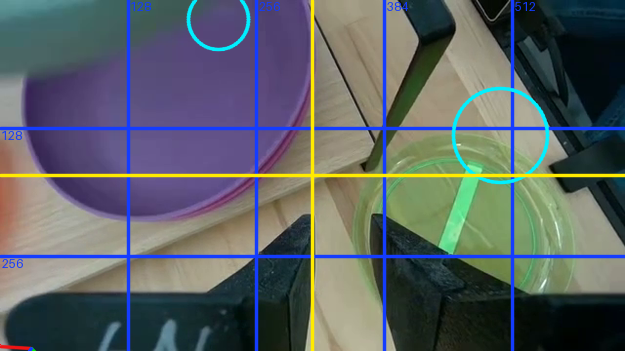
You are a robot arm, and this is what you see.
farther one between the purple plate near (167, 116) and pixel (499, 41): Pixel (499, 41)
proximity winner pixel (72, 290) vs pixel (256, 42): Pixel (256, 42)
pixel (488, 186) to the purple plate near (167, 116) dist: 9.8 inches
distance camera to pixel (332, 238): 9.8 inches
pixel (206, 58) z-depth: 9.1 inches
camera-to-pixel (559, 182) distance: 9.5 inches
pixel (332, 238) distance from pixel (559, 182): 7.1 inches
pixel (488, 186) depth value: 9.7 inches
